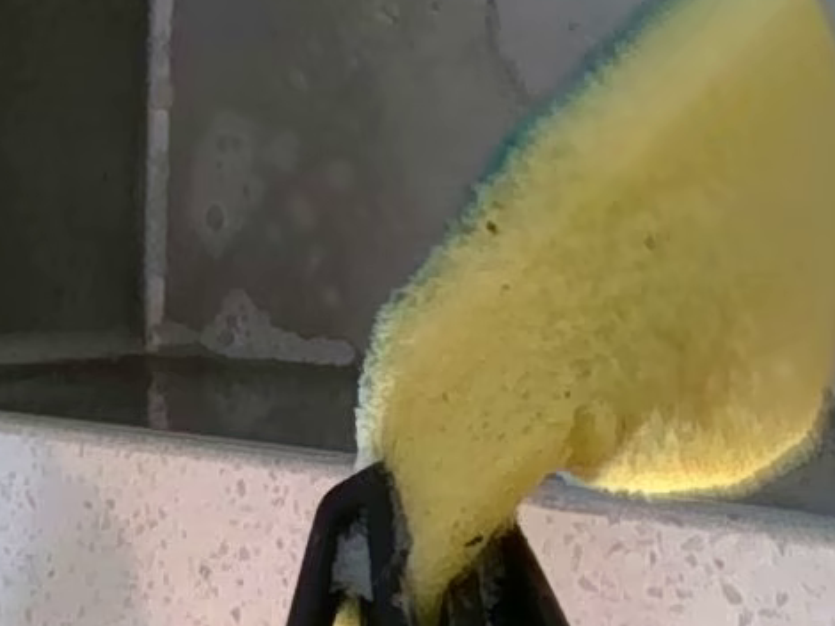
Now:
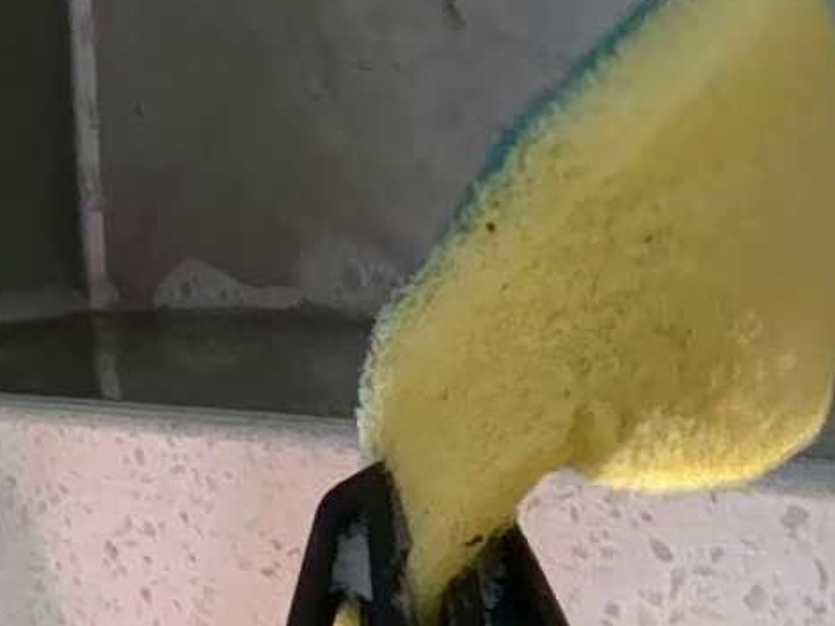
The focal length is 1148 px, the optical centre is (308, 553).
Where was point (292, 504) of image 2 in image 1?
hidden
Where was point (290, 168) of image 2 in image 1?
[351, 235]
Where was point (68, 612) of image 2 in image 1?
out of view
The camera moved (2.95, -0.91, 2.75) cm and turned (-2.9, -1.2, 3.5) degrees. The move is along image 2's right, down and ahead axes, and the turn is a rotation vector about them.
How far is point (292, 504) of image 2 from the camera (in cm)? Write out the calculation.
Same point in image 1: hidden, so can't triangulate
Depth by eye ≈ 26.9 cm
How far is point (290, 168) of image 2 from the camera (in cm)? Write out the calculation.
Same point in image 1: (351, 235)
Lens distortion: small
With the camera's turn undone = (351, 235) rotated by (2.9, 1.2, -3.5) degrees = (354, 168)
Disparity in x = 354 − 290 = 64 px
Pixels from centre = 354 − 308 = 46 px
Depth = (focal length × move right − pixels from centre × move ahead) ÷ disparity = (1148 × 2.95 − 46 × 2.75) ÷ 64 = (3386.6 − 126.5) ÷ 64 = 3260.1 ÷ 64 = 50.9 cm
